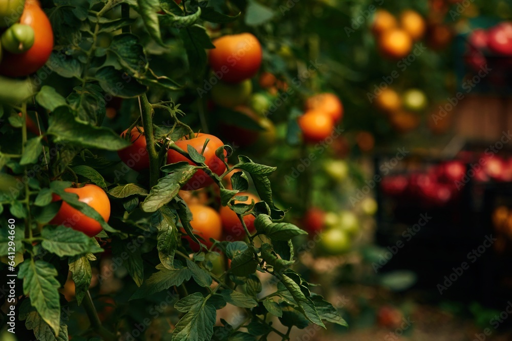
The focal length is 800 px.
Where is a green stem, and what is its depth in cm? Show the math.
Pixel: (150, 138)
Opposite edges: (144, 93), (156, 183)
Span in the image = √((156 − 144)² + (183 − 93)²) = 91 px
Physical span ≈ 10.3 cm
Depth = focal length × physical span / span in the image = 800 × 10.3 / 91 = 90.5 cm
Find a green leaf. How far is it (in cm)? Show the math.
Pixel: (82, 132)
Opposite edges: (49, 121), (125, 146)
Span in the image = √((125 − 49)² + (146 − 121)²) = 80 px
Physical span ≈ 8.0 cm
Depth = focal length × physical span / span in the image = 800 × 8.0 / 80 = 80.0 cm
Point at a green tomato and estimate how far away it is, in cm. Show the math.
Pixel: (231, 93)
Opposite edges: (211, 97), (252, 90)
Span in the image = √((252 − 211)² + (97 − 90)²) = 42 px
Physical span ≈ 6.9 cm
Depth = focal length × physical span / span in the image = 800 × 6.9 / 42 = 131.4 cm
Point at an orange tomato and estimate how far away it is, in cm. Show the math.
Pixel: (208, 160)
Opposite edges: (197, 133), (204, 186)
Span in the image = √((204 − 197)² + (186 − 133)²) = 53 px
Physical span ≈ 6.4 cm
Depth = focal length × physical span / span in the image = 800 × 6.4 / 53 = 96.6 cm
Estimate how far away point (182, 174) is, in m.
0.874
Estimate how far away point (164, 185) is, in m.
0.869
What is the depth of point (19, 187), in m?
0.829
